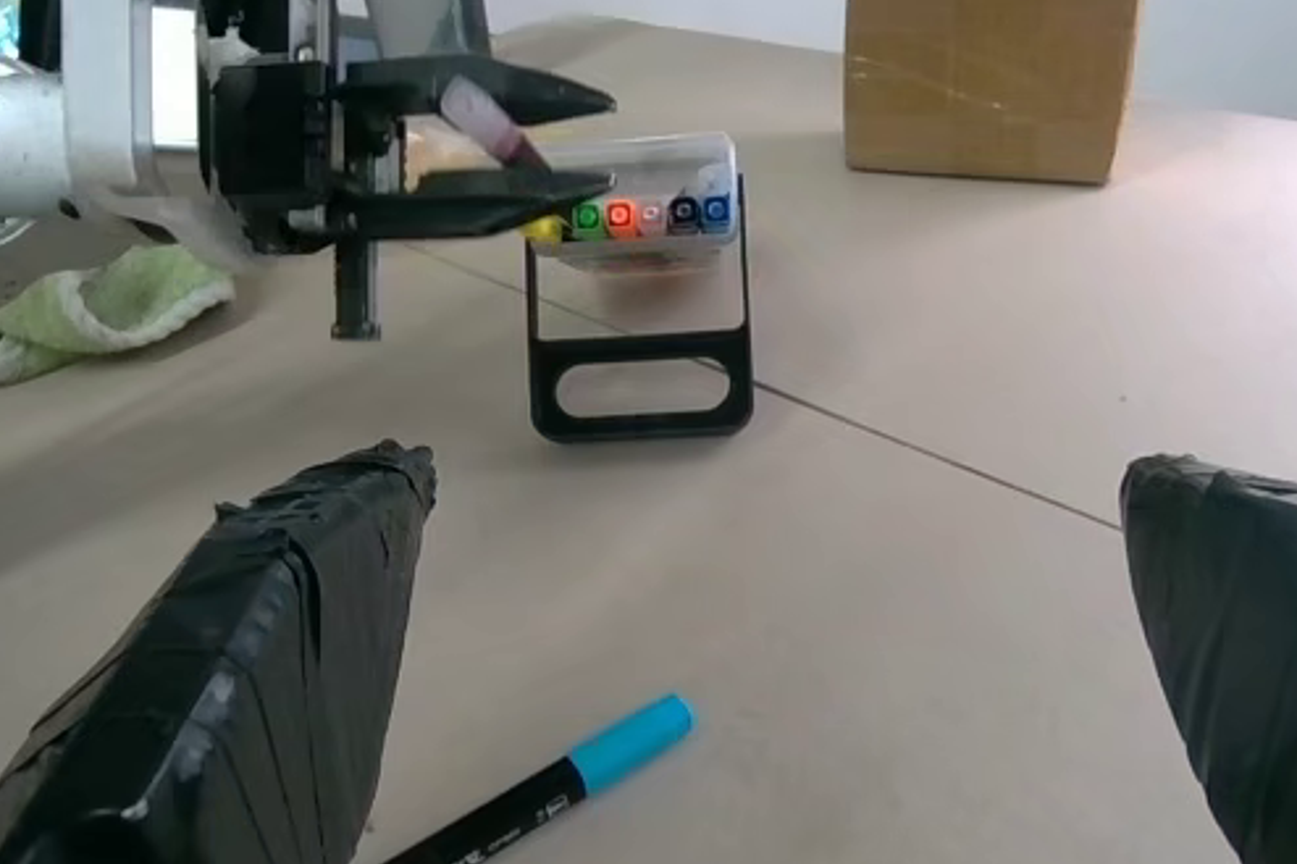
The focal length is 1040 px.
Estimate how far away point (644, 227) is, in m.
0.341
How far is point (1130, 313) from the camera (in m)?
0.413
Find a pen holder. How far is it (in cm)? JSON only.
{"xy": [639, 305], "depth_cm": 44.7}
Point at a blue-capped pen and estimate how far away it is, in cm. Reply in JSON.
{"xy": [644, 734], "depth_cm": 25.5}
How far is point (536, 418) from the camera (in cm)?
35.9
